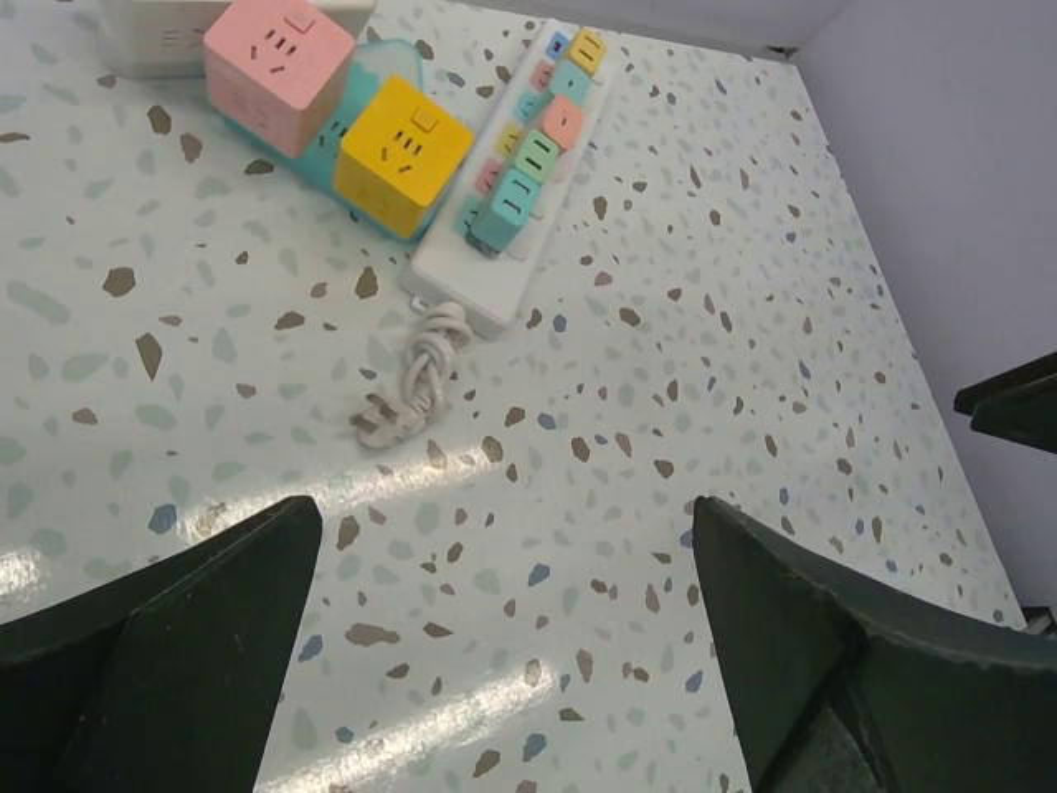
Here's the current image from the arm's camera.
the yellow cube socket at [405, 147] span across ... 2.3 in
greater camera distance (the yellow cube socket at [405, 147], the power strip at [446, 271]) ... the power strip
est. distance the yellow cube socket at [405, 147] to the power strip at [446, 271] ... 3.4 in
